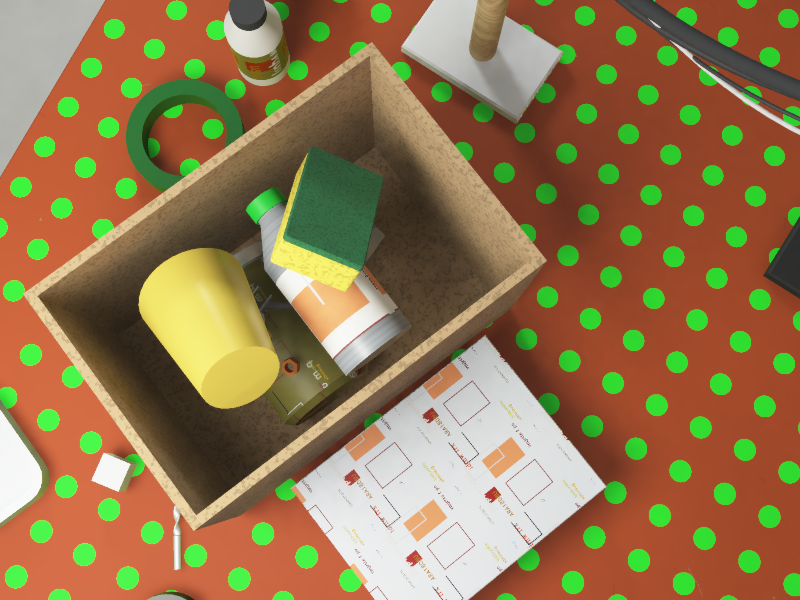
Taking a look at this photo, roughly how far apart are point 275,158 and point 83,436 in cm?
31.5

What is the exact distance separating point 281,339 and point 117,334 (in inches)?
6.89

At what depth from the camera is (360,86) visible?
31.10 inches

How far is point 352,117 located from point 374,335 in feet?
0.633

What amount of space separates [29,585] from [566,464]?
0.470 m

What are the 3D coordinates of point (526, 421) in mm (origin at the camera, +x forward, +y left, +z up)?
(864, -104, -100)

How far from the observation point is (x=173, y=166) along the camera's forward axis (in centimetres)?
95.9

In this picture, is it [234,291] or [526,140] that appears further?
[526,140]

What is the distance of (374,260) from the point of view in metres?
0.944

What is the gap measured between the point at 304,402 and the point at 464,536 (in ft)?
0.556

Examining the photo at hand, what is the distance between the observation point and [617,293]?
0.944 metres

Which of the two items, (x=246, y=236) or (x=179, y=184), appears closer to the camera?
(x=179, y=184)

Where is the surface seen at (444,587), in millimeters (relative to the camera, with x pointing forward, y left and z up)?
(843, -36, -231)

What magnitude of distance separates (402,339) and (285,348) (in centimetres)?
13.0

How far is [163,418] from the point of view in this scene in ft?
2.762

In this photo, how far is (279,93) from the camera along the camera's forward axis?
0.971 meters

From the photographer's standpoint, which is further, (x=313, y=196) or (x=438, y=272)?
(x=438, y=272)

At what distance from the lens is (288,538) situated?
908 millimetres

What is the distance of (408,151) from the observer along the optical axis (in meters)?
0.846

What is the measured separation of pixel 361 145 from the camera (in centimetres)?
92.7

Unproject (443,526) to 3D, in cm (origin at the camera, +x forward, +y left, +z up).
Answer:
(85.1, -3.5, -18.4)
